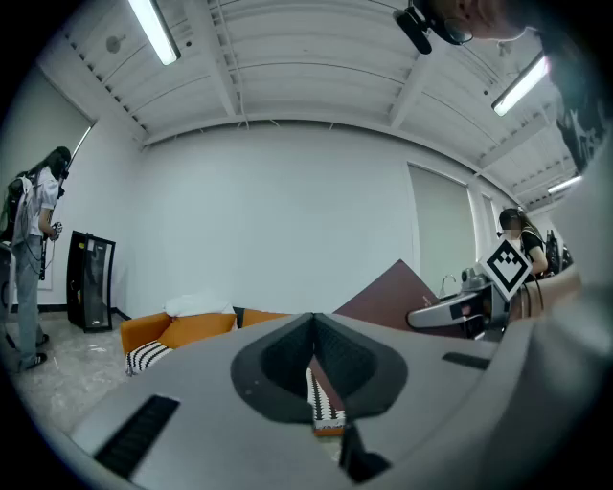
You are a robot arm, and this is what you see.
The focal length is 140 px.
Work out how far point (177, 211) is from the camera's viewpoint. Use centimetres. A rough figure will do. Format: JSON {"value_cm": 125}
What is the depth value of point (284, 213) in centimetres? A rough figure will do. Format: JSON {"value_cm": 127}
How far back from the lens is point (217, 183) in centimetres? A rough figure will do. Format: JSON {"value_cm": 132}
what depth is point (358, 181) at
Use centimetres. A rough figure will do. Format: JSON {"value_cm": 134}
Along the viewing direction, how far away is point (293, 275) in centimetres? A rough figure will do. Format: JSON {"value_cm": 118}
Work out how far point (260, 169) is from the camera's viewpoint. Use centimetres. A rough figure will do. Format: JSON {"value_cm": 135}
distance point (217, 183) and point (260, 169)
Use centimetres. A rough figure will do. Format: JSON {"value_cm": 48}
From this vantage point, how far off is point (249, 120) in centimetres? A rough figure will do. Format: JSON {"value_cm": 136}
